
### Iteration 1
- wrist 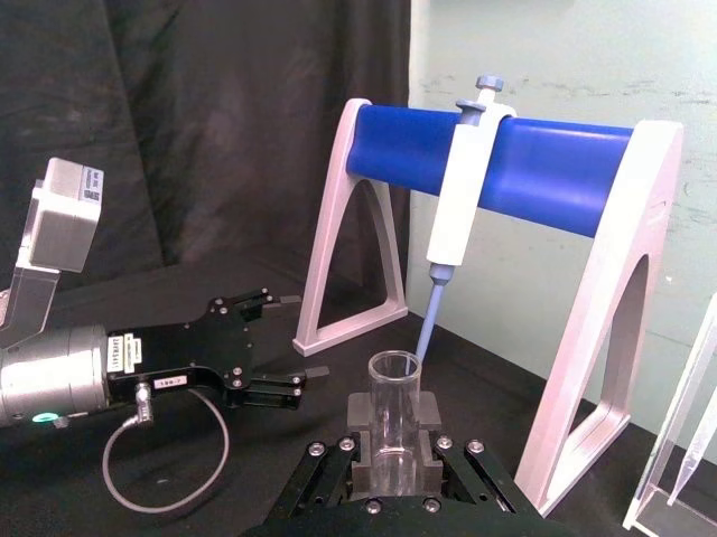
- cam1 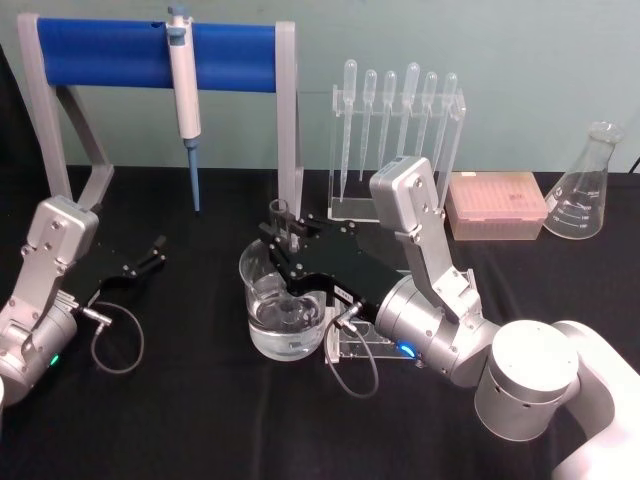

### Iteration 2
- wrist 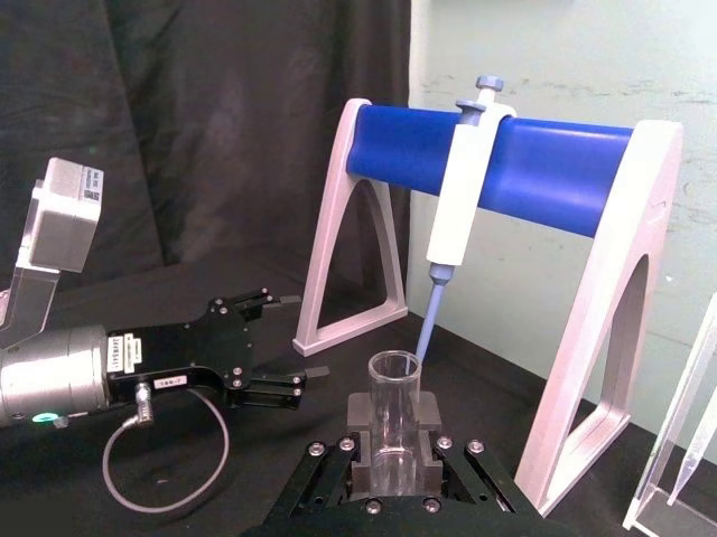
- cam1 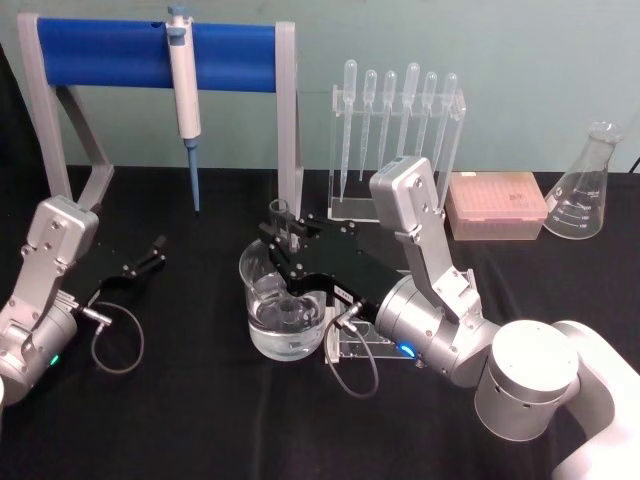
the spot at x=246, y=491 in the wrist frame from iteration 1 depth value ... 13.4 in
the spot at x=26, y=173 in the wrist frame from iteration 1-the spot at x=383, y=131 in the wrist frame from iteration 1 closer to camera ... the spot at x=383, y=131 in the wrist frame from iteration 1
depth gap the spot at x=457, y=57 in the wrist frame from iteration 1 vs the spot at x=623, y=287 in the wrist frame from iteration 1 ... 19.0 in
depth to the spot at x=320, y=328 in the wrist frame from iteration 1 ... 21.1 in
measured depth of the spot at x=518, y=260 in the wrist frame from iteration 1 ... 30.7 in
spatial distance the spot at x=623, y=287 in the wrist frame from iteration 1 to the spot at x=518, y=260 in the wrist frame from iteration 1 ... 20.6 in
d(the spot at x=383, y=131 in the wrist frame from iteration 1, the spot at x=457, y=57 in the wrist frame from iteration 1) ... 17.4 in
